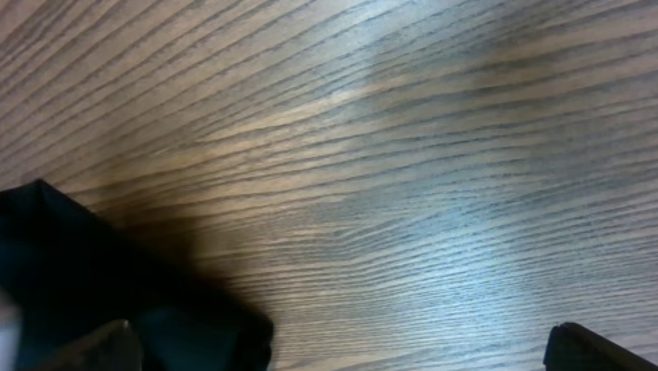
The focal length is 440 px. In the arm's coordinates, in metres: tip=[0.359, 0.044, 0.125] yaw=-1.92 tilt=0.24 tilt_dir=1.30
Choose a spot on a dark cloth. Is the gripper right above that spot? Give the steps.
Dark cloth: pixel (27, 221)
Where the gripper would land: (409, 142)
Gap right in the image ~ -0.221 m
Gap up in the image ~ -0.060 m
Image right, in the arm's axes = (cos(yaw), sin(yaw)) = (cos(-1.92), sin(-1.92)) = (-0.342, -0.940)
Image up, in the arm's axes = (-sin(yaw), cos(yaw)) = (0.940, -0.342)
Move = gap right * image right + gap up * image up = -0.221 * (-0.342, -0.940) + (-0.060) * (0.940, -0.342) = (0.019, 0.228) m
Goal = tip + move = (0.359, 0.044) + (0.019, 0.228) = (0.378, 0.272) m
Length of the move = sqrt(0.019**2 + 0.228**2) = 0.229 m
Lined up (within 0.02 m)? 0.229 >= 0.02, so no
